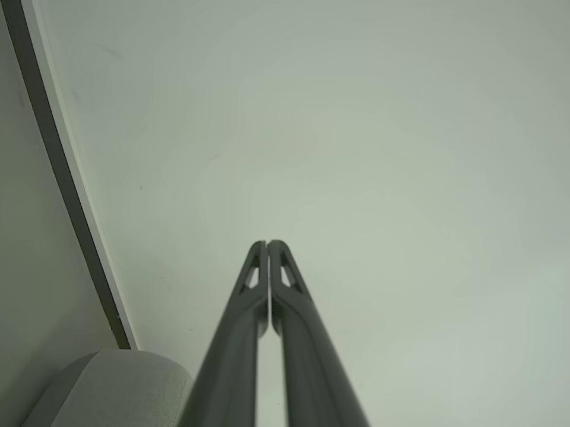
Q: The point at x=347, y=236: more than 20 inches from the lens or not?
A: Yes
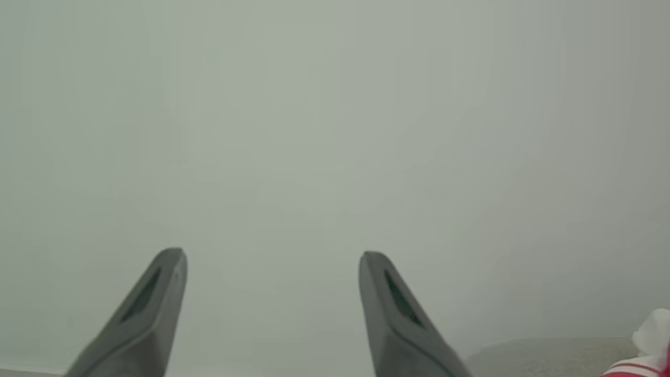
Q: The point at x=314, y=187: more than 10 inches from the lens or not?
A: Yes
